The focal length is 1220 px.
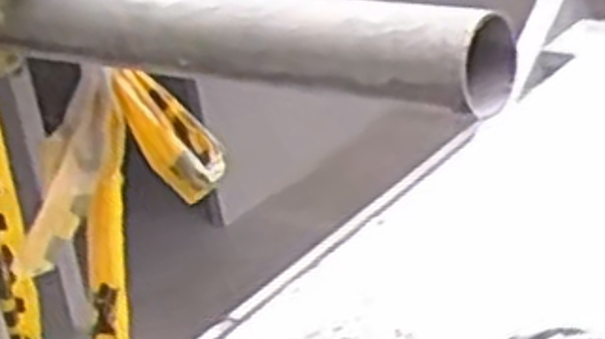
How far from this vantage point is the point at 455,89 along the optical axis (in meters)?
0.519

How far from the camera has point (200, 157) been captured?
752 millimetres

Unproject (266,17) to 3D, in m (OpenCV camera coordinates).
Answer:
(-0.017, -0.072, 0.580)

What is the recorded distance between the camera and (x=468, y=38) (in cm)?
51.5

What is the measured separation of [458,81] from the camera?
51.7 centimetres

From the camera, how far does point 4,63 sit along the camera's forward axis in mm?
737

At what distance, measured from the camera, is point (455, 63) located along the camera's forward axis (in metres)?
0.515

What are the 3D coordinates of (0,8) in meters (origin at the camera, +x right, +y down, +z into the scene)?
(-0.158, -0.085, 0.655)

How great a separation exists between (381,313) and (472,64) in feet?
1.453

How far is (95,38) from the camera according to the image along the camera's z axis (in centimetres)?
64.6

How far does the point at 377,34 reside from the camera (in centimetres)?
54.0

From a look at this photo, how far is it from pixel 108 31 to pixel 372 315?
382mm

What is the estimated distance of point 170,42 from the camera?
0.614m

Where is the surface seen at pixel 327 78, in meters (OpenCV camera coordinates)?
(0.011, -0.042, 0.564)
